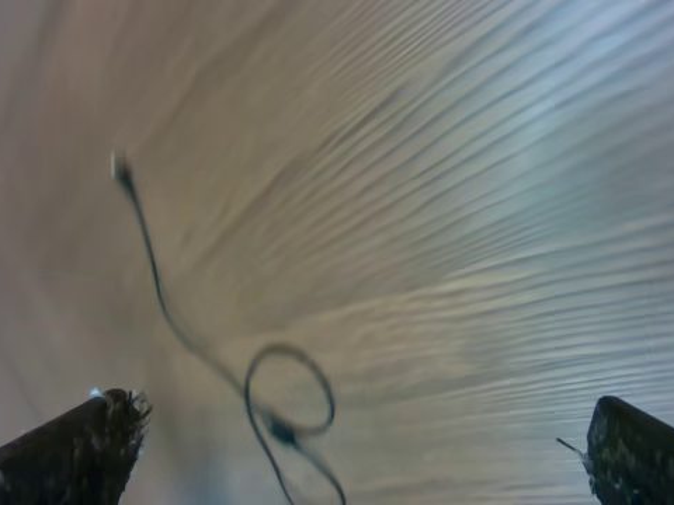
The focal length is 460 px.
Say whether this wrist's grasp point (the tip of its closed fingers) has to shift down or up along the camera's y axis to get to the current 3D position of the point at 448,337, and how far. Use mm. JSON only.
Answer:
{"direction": "down", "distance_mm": 26}

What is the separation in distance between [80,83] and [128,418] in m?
0.501

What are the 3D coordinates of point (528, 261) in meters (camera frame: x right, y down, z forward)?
(0.114, 0.005, 0.263)

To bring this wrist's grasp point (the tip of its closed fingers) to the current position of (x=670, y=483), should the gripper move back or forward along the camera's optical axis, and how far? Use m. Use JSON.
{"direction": "back", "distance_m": 0.028}

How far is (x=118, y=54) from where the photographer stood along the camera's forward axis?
433 mm

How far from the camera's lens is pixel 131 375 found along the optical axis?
0.672 metres

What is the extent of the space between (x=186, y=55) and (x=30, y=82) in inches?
11.47

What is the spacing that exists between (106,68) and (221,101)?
0.162 meters

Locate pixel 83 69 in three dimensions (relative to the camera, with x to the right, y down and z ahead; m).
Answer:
(-0.255, -0.186, 0.477)

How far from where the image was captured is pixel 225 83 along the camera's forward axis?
1.193ft

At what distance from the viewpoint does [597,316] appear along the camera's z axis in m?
0.249

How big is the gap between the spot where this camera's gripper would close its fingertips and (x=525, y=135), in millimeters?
200

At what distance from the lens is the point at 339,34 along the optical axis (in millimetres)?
288

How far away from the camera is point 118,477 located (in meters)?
0.087

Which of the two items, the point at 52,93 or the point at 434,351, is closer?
the point at 434,351

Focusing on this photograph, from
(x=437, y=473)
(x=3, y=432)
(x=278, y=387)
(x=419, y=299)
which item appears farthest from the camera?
(x=3, y=432)

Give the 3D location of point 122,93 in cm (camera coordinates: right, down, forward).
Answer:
(-20.4, -15.3, 45.0)

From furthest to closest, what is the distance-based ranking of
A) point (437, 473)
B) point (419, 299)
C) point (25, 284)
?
point (25, 284), point (437, 473), point (419, 299)

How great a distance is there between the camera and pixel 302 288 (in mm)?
391

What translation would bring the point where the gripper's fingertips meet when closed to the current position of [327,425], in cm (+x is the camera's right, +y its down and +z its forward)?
(-1.5, 13.1, 34.2)

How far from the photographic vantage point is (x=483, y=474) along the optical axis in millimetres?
341

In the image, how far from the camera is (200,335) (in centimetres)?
52.1

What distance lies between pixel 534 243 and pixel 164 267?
0.397m

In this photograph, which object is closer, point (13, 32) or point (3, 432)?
point (13, 32)

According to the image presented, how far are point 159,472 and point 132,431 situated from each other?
76.2cm

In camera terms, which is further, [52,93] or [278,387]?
[52,93]

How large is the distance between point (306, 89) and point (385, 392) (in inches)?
9.59
